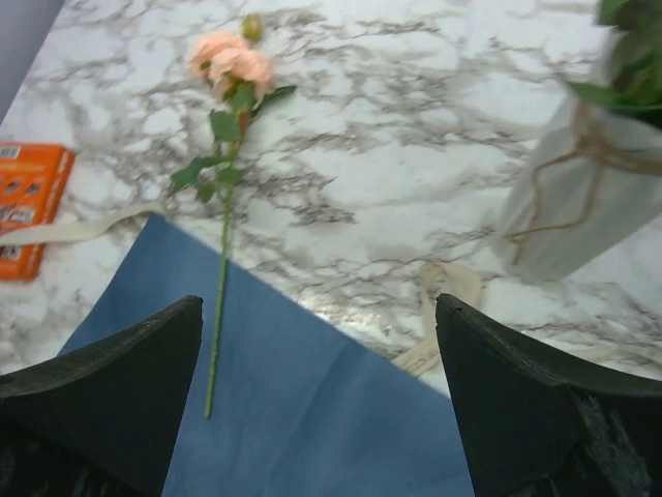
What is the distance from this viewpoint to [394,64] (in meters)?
0.474

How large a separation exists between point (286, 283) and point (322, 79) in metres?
0.252

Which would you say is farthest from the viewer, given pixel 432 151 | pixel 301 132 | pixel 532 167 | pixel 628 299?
pixel 301 132

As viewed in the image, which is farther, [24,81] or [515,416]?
[24,81]

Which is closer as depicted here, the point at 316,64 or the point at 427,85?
the point at 427,85

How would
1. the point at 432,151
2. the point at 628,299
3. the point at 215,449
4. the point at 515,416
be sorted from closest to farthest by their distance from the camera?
1. the point at 515,416
2. the point at 628,299
3. the point at 215,449
4. the point at 432,151

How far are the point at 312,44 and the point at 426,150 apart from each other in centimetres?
21.0

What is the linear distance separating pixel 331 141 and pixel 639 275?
1.084ft

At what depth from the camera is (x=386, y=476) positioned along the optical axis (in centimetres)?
35.9

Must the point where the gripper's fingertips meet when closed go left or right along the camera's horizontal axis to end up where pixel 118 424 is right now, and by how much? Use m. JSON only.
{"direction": "left", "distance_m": 0.043}

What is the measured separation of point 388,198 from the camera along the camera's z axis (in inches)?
16.94

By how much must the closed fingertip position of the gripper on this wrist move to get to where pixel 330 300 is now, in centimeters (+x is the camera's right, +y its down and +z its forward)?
(0.3, 3.1, 26.4)

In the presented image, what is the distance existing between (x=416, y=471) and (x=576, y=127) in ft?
0.996

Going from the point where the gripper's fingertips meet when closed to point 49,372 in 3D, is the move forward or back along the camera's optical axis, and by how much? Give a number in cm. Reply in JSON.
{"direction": "back", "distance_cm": 6.8}

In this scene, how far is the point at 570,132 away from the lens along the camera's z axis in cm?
19.9

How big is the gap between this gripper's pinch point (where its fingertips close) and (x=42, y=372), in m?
0.086

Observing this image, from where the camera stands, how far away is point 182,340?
0.129 meters

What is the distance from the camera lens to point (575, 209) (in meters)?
0.225

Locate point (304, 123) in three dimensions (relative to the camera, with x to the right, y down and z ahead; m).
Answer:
(-0.034, -0.149, 0.477)

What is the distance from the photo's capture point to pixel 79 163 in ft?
1.746

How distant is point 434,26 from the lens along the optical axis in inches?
18.83

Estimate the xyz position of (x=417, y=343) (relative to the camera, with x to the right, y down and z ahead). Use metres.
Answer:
(0.079, 0.087, 0.384)

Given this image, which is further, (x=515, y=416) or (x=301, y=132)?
(x=301, y=132)

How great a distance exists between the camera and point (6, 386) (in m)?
0.071

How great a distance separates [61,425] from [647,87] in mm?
215

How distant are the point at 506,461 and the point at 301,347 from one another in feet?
1.079

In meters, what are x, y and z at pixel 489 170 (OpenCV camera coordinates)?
(0.160, -0.083, 0.416)
